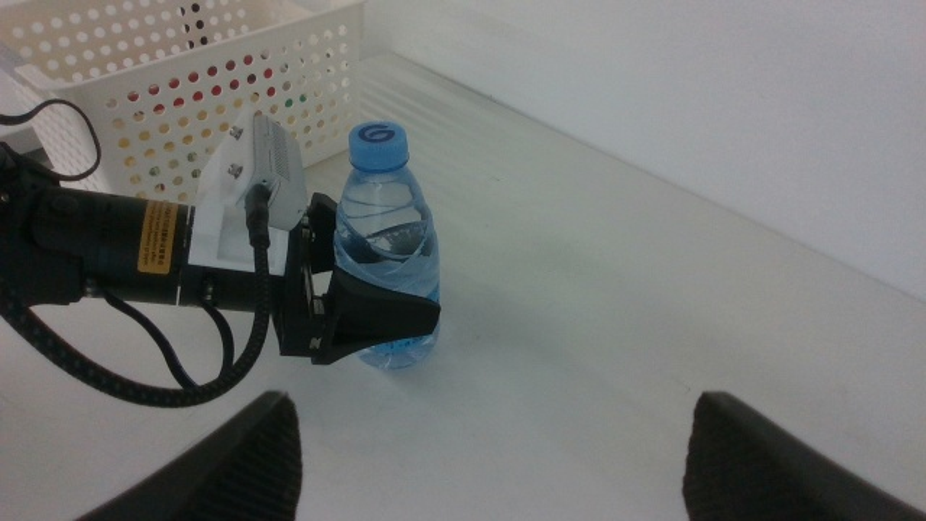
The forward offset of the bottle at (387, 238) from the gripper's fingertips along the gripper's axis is 24.6 centimeters.
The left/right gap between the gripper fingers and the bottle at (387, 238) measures 4.9 centimeters to the left.
